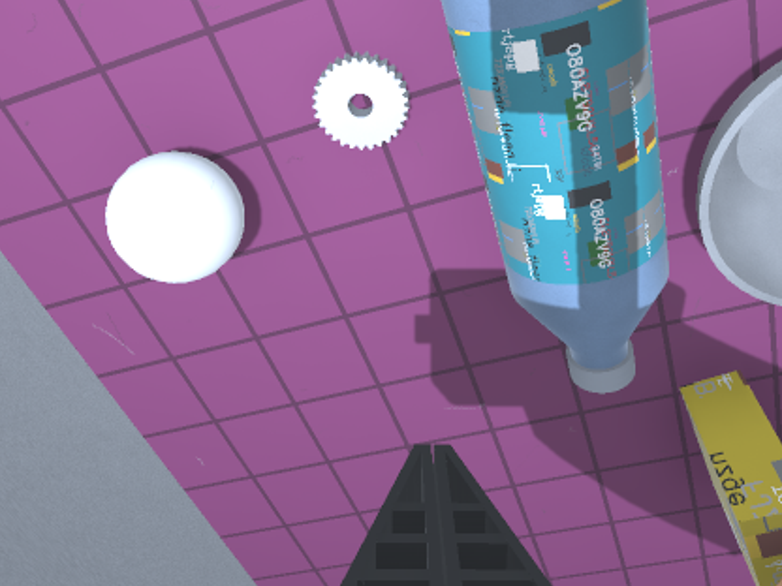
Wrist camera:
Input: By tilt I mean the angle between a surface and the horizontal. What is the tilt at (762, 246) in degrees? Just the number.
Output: 58
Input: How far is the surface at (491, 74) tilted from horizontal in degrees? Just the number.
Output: 41
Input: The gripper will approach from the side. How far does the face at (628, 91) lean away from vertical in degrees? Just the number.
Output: 52
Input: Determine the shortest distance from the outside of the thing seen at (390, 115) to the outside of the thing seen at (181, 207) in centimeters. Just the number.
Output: 4.5
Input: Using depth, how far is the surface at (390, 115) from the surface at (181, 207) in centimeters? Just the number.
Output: 9.2
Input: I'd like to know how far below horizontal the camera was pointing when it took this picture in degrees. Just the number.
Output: 53
